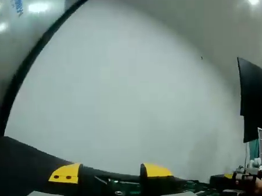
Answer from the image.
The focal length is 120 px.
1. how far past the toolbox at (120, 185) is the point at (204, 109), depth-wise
34.4 inches
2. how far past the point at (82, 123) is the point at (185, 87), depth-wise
18.6 inches
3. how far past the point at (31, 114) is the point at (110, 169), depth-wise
4.3 inches
